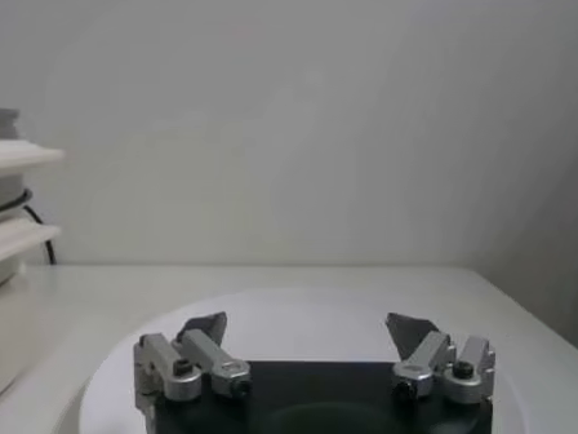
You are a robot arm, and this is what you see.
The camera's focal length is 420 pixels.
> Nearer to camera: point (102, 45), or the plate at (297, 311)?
It's the plate at (297, 311).
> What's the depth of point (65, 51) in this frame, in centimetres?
Depth: 56.4 centimetres.
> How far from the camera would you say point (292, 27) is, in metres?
I'd estimate 0.564 metres.
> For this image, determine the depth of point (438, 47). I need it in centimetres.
57.8 centimetres.
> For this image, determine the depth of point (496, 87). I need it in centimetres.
I'd say 59.6 centimetres.
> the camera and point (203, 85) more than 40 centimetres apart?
yes
